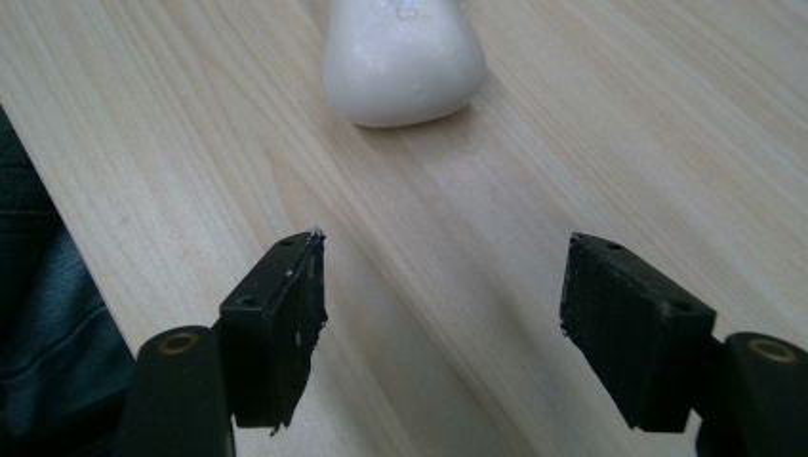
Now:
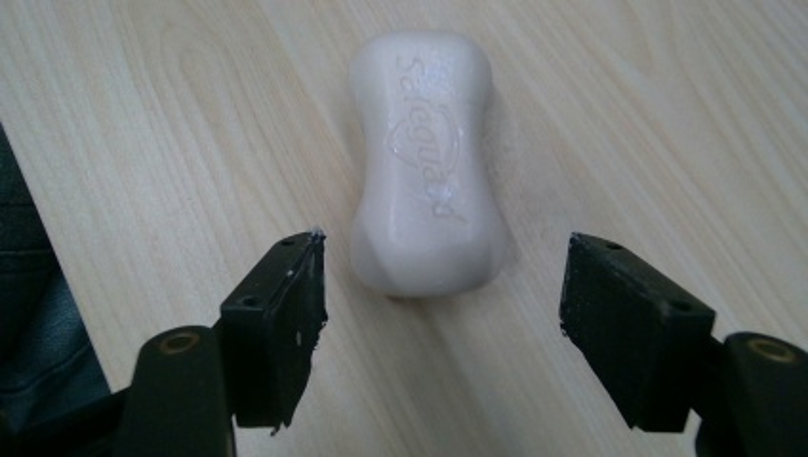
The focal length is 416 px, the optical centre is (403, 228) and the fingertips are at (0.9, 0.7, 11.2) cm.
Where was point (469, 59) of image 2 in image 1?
out of view
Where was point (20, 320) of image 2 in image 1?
[15, 289]
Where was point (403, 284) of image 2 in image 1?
[377, 99]
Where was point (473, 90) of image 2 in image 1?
out of view
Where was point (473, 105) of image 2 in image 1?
out of view
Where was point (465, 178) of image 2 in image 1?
out of view
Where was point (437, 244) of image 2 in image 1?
[405, 45]
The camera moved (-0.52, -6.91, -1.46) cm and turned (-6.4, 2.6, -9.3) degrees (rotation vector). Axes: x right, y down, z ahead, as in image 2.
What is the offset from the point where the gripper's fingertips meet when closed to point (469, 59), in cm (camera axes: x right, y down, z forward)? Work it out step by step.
Match in image 1: out of view, so can't triangulate
Depth ~ 13.8 cm
Right of the camera = (x - centre x) * depth / focal length = (469 - 403) * 13.8 / 416 = 2.2 cm
Down from the camera = (y - centre y) * depth / focal length = (59 - 228) * 13.8 / 416 = -5.6 cm
Offset = (right, down, depth) - fingertips = (2.2, -5.6, 13.8) - (0.9, 0.7, 11.2) = (1.3, -6.3, 2.6) cm
Between the fingers? no
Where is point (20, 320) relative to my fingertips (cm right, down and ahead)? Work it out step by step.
Match in image 1: (15, 289)
Lens distortion: small
Corrected for the turn = (15, 289) rotated by (6.4, -2.6, 9.3) degrees = (-22, 176)
Shift in y = 176 - 320 = -144 px
Pixels from centre = 176 - 228 = -52 px
Depth = (focal length * move down - pixels from centre * move ahead) / shift = (416 * (-6.91) - (-52) * (-1.46)) / (-144) = (-2874.56 - 75.92) / (-144) = -2950.48 / (-144) = 20.5 cm
Right of the camera ~ -19.1 cm
Down from the camera ~ 4.6 cm
Offset = (right, down, depth) - fingertips = (-19.1, 4.6, 20.5) - (0.9, 0.7, 11.2) = (-20.0, 3.9, 9.3) cm
Between the fingers? no
